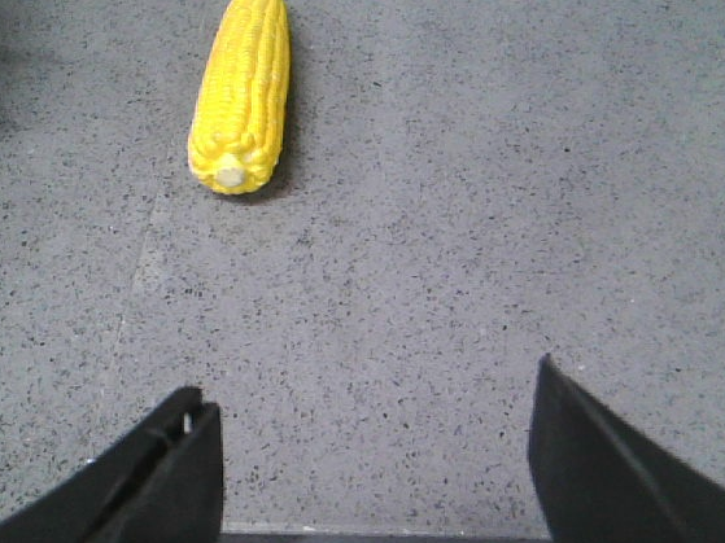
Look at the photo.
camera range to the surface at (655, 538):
72 mm.
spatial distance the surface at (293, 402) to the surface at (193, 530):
190 mm.
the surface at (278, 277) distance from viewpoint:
328 mm.
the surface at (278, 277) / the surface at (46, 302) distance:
114 mm.
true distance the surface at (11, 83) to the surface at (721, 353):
436 mm.
